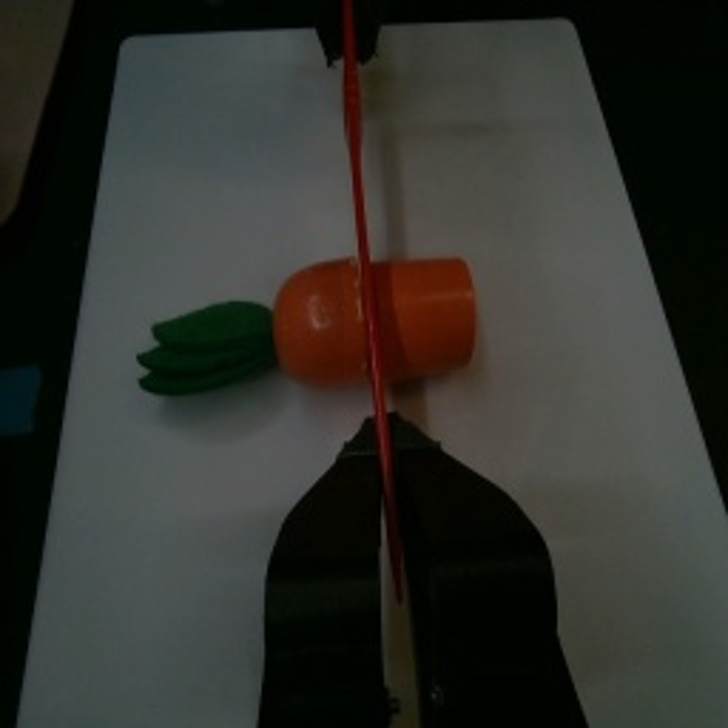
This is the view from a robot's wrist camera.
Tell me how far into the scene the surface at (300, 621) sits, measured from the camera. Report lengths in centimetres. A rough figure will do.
7

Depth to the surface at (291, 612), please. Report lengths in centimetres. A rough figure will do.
7

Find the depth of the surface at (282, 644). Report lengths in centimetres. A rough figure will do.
7

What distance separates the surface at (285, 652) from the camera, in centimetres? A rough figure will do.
7

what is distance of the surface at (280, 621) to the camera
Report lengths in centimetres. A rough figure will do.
7

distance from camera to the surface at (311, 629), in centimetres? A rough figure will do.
7

